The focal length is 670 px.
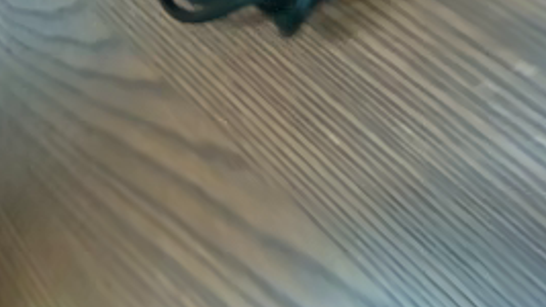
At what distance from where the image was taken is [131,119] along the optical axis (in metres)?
0.27

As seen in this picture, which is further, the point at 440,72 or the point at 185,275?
the point at 185,275

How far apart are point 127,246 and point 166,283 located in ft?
0.08

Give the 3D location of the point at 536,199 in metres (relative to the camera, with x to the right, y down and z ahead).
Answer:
(0.069, 0.012, 0.182)

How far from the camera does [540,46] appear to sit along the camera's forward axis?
0.580ft

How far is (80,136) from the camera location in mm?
293

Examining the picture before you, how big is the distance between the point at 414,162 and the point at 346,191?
2.5cm

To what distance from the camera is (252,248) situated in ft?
0.79

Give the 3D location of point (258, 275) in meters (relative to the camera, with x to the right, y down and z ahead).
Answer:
(-0.006, 0.042, 0.239)

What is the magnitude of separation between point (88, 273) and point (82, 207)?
29 millimetres

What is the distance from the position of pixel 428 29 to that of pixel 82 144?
0.17 metres

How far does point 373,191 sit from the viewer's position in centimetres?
21.0

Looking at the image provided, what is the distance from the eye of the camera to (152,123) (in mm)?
265

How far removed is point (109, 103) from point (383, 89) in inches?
5.05

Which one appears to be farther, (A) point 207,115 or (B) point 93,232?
(B) point 93,232

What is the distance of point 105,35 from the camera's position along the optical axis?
277 mm

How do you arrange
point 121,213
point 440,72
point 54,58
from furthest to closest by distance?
point 54,58
point 121,213
point 440,72

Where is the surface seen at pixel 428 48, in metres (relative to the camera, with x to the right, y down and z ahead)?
(0.045, -0.031, 0.194)

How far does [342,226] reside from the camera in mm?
217

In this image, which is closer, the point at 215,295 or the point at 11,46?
the point at 215,295

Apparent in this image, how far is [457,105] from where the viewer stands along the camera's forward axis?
19.1 cm

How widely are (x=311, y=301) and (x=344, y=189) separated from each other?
40 millimetres

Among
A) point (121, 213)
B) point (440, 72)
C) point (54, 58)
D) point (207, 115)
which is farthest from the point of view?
point (54, 58)
